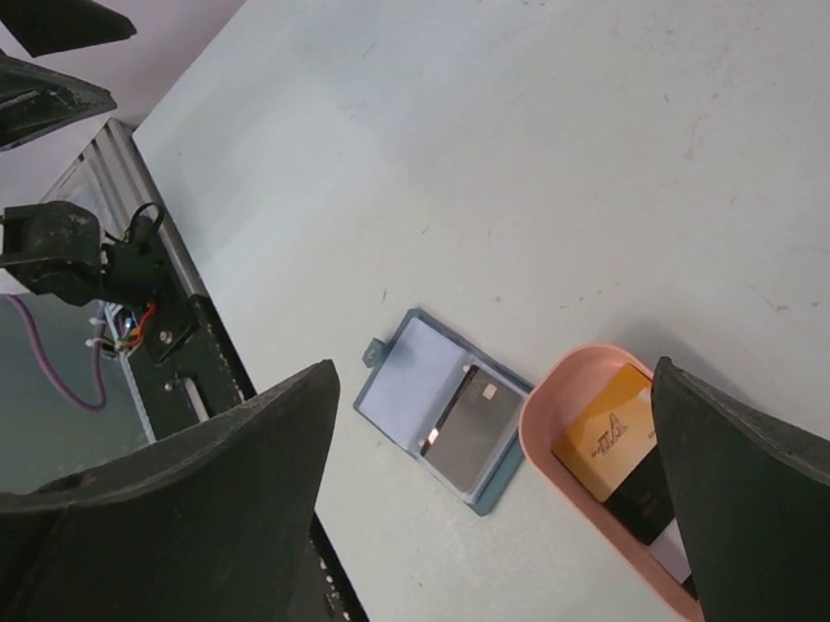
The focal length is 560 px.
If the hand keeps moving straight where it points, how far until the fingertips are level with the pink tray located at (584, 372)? Around 14.2 cm
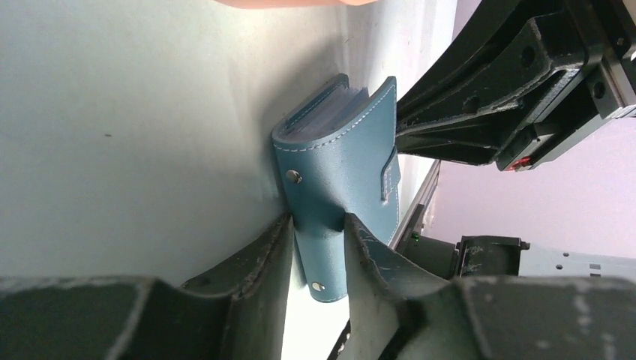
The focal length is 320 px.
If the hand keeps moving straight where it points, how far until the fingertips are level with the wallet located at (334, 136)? Around 1.1 cm
